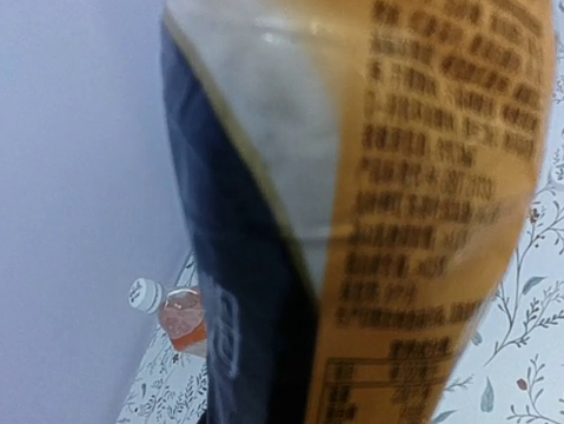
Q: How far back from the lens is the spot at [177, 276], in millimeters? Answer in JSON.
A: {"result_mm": 697}
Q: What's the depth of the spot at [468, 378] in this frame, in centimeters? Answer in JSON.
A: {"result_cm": 31.2}
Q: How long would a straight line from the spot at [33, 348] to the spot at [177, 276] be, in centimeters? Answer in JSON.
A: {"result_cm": 28.4}
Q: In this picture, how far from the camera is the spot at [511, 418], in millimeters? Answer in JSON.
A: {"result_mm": 269}
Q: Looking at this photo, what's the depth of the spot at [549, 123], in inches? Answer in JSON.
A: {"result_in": 14.7}
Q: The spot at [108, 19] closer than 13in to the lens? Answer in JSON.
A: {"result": false}
